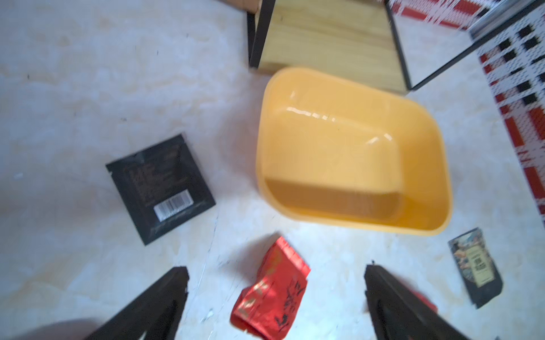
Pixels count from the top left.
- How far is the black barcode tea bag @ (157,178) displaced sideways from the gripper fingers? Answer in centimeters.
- left by 12.6 cm
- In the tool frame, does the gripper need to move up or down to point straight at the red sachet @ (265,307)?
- down
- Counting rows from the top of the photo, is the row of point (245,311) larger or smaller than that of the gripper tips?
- larger
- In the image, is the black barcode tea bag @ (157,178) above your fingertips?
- yes
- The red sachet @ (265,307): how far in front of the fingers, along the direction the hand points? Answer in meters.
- 0.039 m
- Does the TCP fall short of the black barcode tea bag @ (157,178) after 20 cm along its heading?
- no
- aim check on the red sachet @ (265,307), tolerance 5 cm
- no
